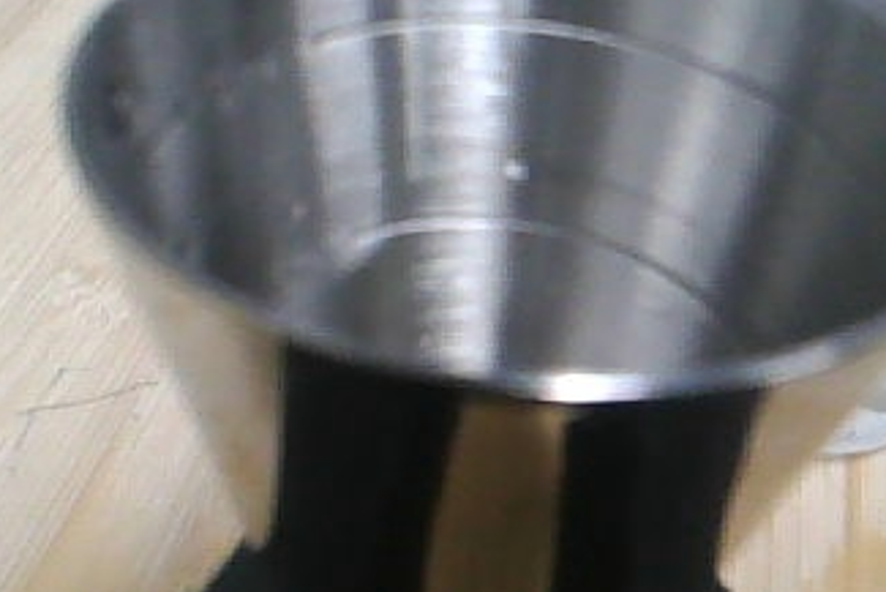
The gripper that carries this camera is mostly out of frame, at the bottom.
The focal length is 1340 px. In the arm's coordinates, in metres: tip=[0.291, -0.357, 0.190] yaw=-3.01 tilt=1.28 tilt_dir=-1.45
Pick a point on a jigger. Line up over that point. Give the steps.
Jigger: at (527, 211)
Spot straight below the gripper: (460, 565)
Gap right in the image ≈ 0.002 m
Gap up in the image ≈ -0.001 m
Image right, in the arm's axes = (cos(yaw), sin(yaw)) = (cos(-3.01), sin(-3.01)) = (-0.991, -0.131)
Image up, in the arm's axes = (-sin(yaw), cos(yaw)) = (0.131, -0.991)
Move = gap right * image right + gap up * image up = 0.002 * (-0.991, -0.131) + (-0.001) * (0.131, -0.991) = (-0.002, 0.001) m
New position = tip + move = (0.291, -0.357) + (-0.002, 0.001) = (0.289, -0.356) m
Length of the move = sqrt((-0.002)^2 + 0.001^2) = 0.002 m
Already lined up (within 0.02 m)? 0.002 < 0.02, so yes
